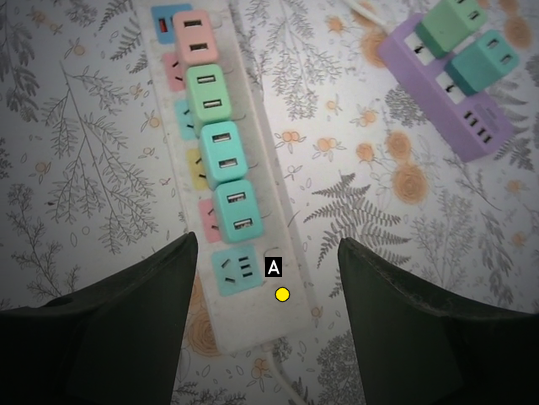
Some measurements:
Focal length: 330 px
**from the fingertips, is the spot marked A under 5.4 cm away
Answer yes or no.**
no

